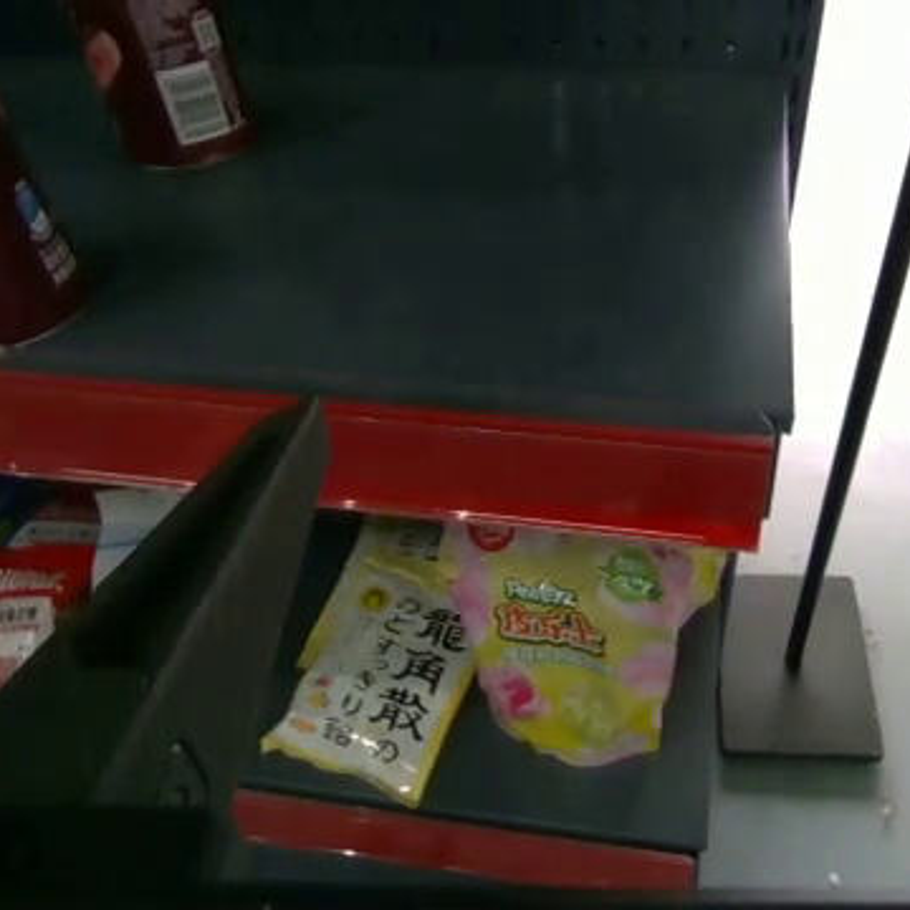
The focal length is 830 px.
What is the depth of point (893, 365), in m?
1.660
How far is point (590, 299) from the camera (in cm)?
31.5
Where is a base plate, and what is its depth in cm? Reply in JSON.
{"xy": [802, 716], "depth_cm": 115.2}
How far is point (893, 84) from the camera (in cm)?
228.9
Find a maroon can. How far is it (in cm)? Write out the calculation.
Location: (152, 39)
Edge pixels: (102, 93), (223, 55)
Apparent span = sqrt((223 - 102)^2 + (93 - 55)^2) = 127 px
True span: about 5.7 cm
Depth = focal length * true span / apparent span = 830 * 5.7 / 127 = 37.3 cm
